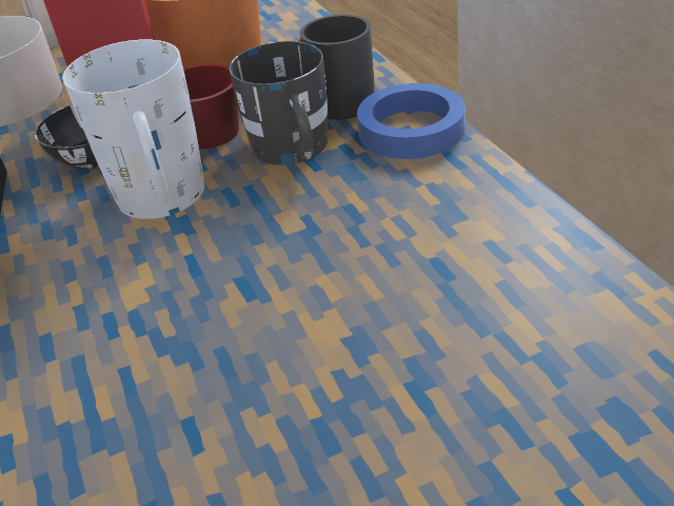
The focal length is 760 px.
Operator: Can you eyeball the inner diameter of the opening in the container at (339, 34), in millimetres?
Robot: 64 millimeters.
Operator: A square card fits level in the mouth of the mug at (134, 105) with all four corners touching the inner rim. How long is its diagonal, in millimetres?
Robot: 97 millimeters.
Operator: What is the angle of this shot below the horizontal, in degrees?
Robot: 39°.
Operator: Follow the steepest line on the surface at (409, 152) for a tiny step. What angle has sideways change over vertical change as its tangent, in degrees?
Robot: 0°.
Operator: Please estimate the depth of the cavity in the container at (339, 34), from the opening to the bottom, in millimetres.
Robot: 76 millimeters.
